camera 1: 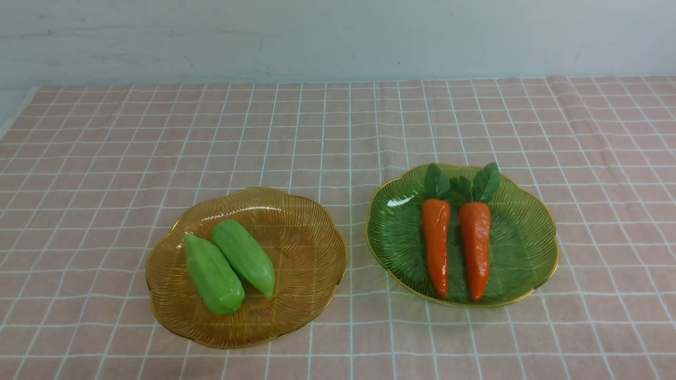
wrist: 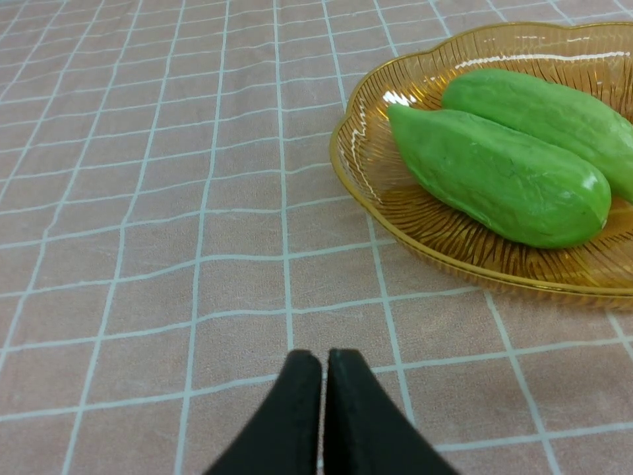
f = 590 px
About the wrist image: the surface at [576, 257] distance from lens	28.9 cm
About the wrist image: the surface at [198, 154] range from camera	40.1 cm
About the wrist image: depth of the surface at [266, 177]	37.2 cm
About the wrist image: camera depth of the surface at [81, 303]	30.9 cm
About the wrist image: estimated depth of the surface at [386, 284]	29.4 cm
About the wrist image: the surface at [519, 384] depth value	24.5 cm
